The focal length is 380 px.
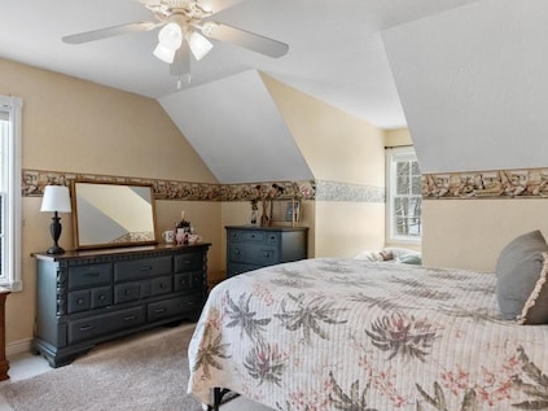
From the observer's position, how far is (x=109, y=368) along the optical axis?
275 centimetres

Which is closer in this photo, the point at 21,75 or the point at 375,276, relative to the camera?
the point at 375,276

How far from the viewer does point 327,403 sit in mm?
1704

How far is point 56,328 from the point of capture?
2.79m

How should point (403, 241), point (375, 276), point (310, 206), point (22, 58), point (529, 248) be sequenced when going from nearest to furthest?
point (529, 248) → point (375, 276) → point (22, 58) → point (310, 206) → point (403, 241)

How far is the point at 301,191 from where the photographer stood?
4545mm

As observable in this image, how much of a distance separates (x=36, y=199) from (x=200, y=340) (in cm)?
214

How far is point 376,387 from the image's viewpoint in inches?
62.5

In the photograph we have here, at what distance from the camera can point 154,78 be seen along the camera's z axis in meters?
3.48

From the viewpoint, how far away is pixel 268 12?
2348 mm

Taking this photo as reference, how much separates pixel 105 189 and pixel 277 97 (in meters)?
1.94

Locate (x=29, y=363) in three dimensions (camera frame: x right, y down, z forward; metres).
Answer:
(-1.95, 1.26, 2.80)

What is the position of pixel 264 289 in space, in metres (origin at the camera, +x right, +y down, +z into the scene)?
(-0.06, 0.44, 2.00)

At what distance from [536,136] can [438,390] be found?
2.28m

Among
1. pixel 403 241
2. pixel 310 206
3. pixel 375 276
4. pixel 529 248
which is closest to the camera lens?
pixel 529 248

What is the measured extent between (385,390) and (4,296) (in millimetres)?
2536

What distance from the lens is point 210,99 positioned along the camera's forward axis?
153 inches

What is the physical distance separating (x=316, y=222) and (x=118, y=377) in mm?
2656

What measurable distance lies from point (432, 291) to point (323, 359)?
0.72 m

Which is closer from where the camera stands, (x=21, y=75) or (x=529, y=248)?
(x=529, y=248)

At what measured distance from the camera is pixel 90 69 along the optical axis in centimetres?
320

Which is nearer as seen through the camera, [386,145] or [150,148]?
[150,148]

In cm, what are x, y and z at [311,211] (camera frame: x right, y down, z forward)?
(41, 7, 448)
